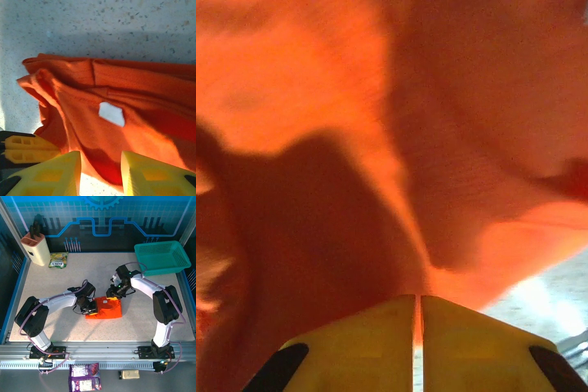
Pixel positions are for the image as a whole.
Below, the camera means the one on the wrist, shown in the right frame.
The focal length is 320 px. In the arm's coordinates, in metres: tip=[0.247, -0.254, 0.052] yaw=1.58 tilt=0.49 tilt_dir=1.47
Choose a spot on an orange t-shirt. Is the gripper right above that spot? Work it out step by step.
Orange t-shirt: at (478, 123)
Spot straight below the gripper: (379, 252)
Offset right in the image ≈ 0.041 m
Offset up in the image ≈ 0.043 m
Image right, in the arm's axes = (cos(yaw), sin(yaw)) = (cos(1.58), sin(1.58)) = (-0.009, 1.000)
Image up, in the arm's axes = (-sin(yaw), cos(yaw)) = (-1.000, -0.009)
Move = offset right × image right + offset up × image up = 0.041 × (-0.009, 1.000) + 0.043 × (-1.000, -0.009) = (-0.043, 0.041) m
Target = tip + move = (0.247, -0.254) + (-0.043, 0.041) = (0.204, -0.213) m
Distance to move = √((-0.043)² + 0.041²) = 0.059 m
Lined up (within 0.02 m)? 0.059 ≥ 0.02, so no
